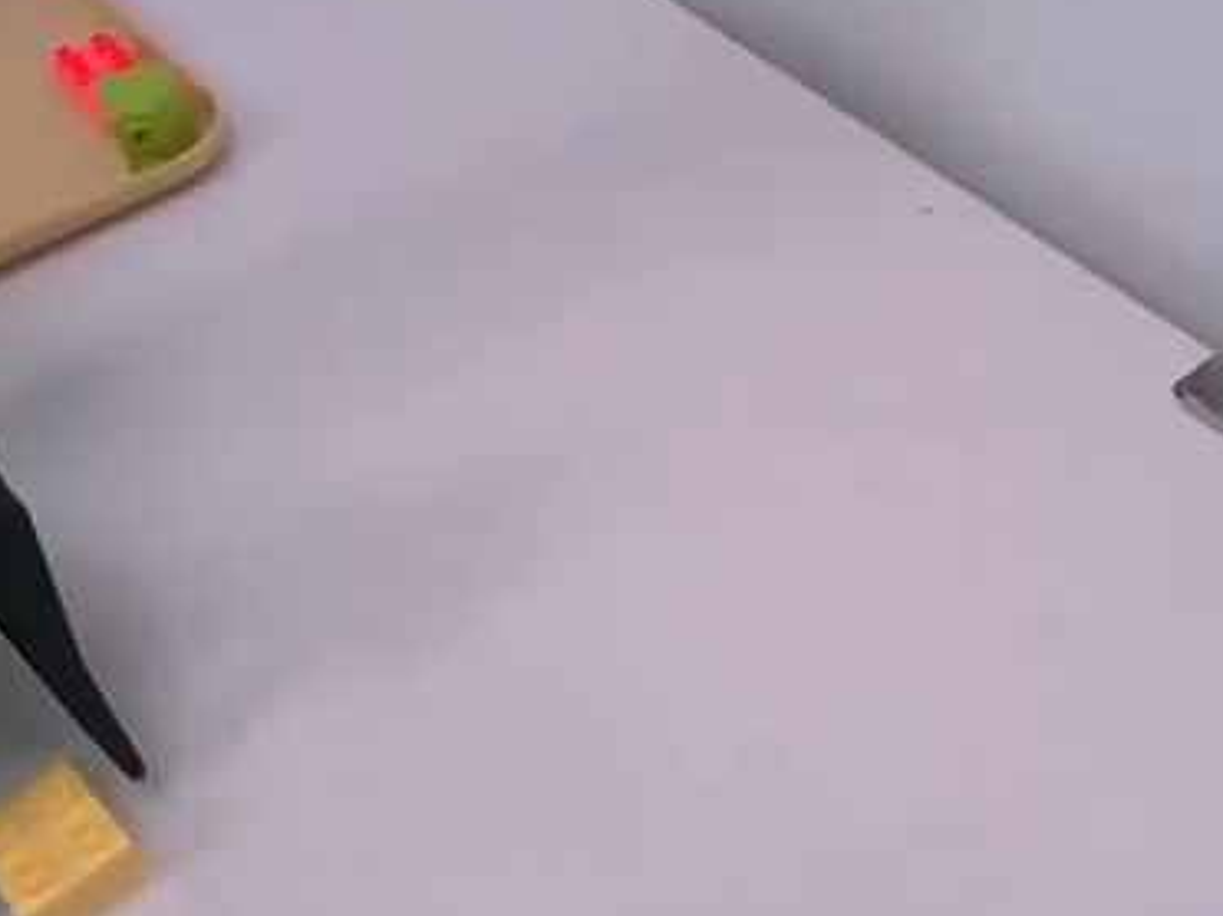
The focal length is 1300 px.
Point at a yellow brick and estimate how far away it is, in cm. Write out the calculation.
Position in the image: (51, 845)
Endpoints: (16, 798), (100, 912)
Size in pixels = √((100 − 16)² + (912 − 798)²) = 142 px
True size ≈ 3.8 cm
Distance from the camera = focal length × true size ÷ size in pixels = 1300 × 3.8 ÷ 142 = 34.8 cm
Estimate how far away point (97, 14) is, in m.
0.577
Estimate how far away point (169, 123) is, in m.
0.497
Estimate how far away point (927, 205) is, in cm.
50.9
